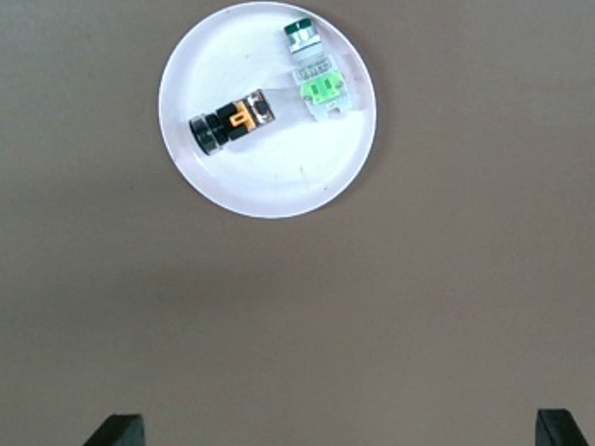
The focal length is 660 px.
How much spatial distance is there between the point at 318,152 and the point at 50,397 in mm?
360

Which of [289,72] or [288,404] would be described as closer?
[289,72]

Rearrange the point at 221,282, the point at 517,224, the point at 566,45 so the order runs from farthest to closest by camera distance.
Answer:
the point at 221,282, the point at 517,224, the point at 566,45

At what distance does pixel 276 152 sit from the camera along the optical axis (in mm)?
591

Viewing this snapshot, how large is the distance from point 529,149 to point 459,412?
0.872 ft

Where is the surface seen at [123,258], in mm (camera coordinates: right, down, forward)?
(-157, 32, 640)

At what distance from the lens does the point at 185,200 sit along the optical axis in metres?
0.617

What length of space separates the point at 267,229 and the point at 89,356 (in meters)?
0.216

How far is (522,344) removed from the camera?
0.614m

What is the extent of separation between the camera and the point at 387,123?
573 millimetres

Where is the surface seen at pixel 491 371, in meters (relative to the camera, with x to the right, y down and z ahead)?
(0.186, 0.142, 0.626)

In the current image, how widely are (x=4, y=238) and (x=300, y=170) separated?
28.2 cm

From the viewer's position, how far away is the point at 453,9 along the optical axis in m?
0.537

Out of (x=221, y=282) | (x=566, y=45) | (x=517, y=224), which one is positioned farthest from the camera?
(x=221, y=282)

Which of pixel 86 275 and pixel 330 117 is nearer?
pixel 330 117

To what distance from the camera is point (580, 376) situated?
61.6 cm

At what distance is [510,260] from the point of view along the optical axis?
59.3 cm

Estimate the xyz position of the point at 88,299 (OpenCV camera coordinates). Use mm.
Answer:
(-193, 71, 656)

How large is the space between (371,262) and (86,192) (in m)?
0.266

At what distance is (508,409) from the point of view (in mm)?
635

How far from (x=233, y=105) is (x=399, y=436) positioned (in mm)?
359

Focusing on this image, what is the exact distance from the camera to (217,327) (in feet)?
2.125
